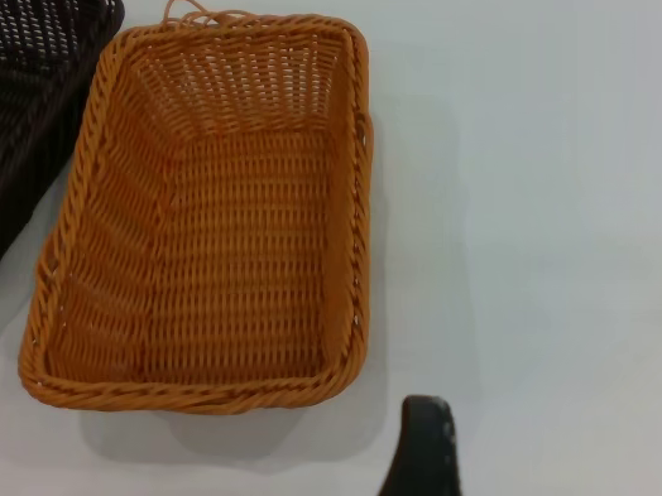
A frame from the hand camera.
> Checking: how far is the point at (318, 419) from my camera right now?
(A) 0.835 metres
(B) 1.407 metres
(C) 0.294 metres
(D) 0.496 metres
D
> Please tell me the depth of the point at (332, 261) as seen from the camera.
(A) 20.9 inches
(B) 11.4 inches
A
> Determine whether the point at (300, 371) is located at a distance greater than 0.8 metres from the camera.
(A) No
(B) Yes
A
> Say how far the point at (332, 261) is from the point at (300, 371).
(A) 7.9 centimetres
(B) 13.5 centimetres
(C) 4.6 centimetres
A
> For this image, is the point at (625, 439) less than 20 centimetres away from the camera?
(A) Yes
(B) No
B
